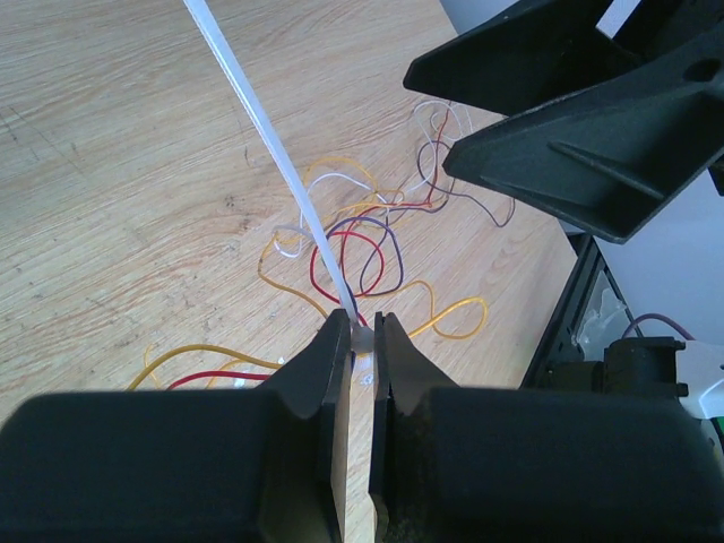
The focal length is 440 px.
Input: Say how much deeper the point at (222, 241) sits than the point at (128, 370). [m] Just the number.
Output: 0.056
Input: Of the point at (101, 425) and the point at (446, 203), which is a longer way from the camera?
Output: point at (446, 203)
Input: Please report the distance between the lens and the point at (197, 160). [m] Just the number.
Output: 0.322
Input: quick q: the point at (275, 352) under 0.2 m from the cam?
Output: no
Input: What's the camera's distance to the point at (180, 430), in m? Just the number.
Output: 0.033
